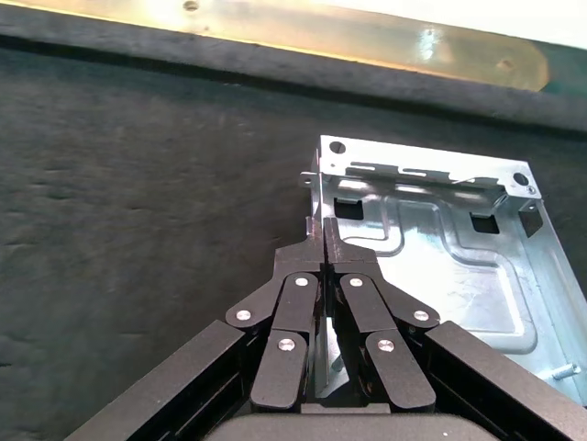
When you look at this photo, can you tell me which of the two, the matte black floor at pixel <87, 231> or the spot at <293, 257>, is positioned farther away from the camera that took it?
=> matte black floor at pixel <87, 231>
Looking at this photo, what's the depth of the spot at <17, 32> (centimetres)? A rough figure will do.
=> 20
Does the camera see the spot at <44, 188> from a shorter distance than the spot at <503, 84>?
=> yes
